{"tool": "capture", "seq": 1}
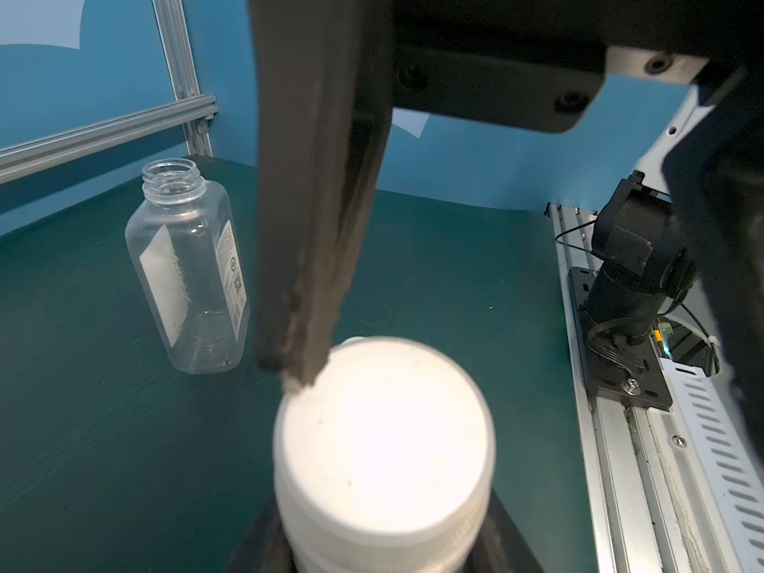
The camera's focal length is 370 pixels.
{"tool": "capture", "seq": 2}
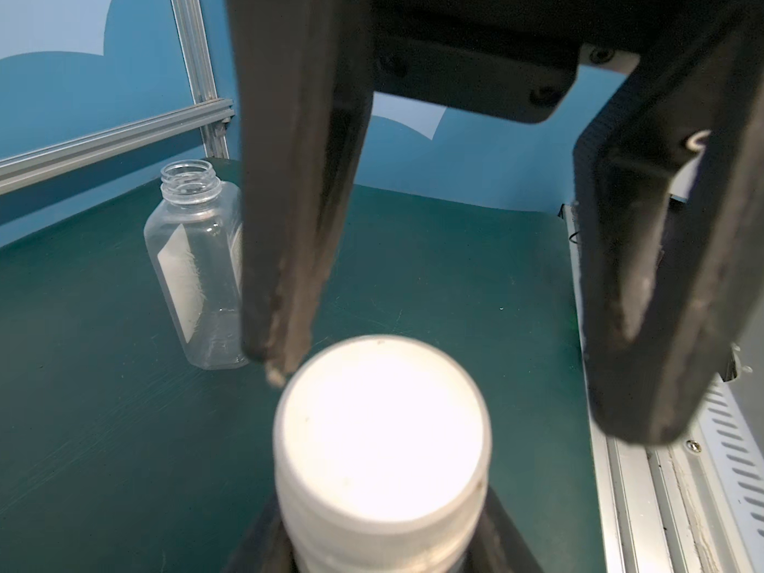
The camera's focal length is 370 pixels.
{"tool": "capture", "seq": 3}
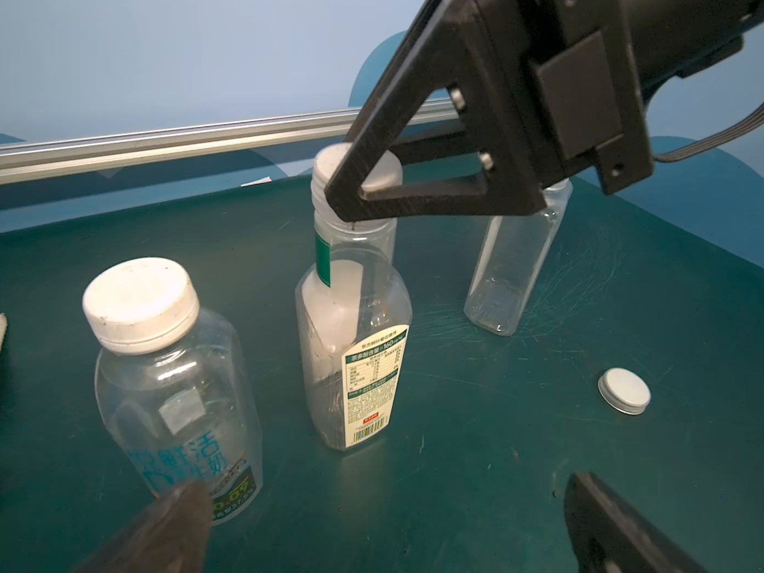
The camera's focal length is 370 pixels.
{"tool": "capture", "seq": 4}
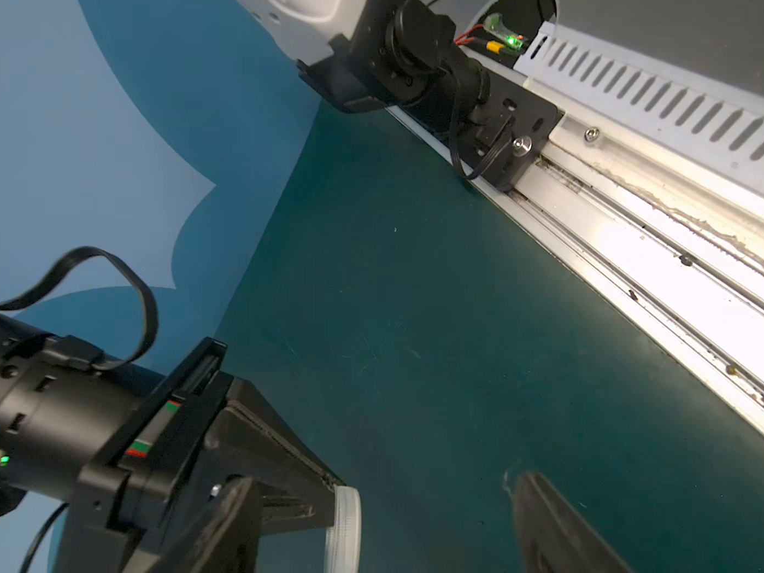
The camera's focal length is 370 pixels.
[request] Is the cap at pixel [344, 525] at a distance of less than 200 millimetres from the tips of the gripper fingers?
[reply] Yes
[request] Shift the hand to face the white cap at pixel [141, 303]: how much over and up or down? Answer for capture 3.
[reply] 89 millimetres left and 19 millimetres up.
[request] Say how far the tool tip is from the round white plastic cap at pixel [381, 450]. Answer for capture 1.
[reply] It's 40 millimetres.
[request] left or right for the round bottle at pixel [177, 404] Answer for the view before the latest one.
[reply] I'd say left.
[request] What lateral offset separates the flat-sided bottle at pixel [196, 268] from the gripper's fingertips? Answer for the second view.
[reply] Just about 137 millimetres left.
